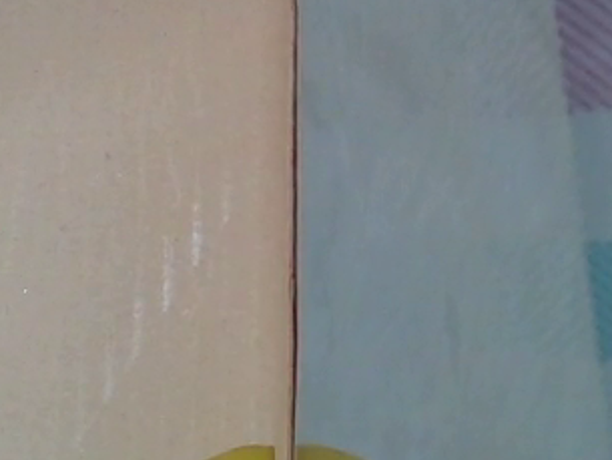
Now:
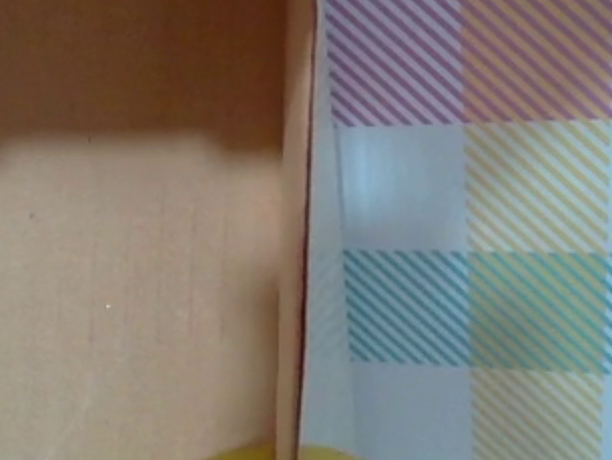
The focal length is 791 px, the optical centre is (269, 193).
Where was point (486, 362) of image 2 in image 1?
out of view
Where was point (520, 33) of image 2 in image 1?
out of view
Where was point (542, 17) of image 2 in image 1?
out of view
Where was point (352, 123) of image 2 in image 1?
[591, 106]
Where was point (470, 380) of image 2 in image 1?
out of view
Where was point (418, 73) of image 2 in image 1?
out of view
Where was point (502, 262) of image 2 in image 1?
out of view
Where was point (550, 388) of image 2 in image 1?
out of view
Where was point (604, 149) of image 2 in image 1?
out of view
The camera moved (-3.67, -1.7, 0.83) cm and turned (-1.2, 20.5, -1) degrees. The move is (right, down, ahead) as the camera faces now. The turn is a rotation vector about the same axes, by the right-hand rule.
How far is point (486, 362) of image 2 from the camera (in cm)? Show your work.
In image 1: out of view, so can't triangulate
Estimated depth ≈ 54.8 cm
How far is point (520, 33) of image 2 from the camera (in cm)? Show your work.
In image 1: out of view, so can't triangulate
Estimated depth ≈ 47.4 cm
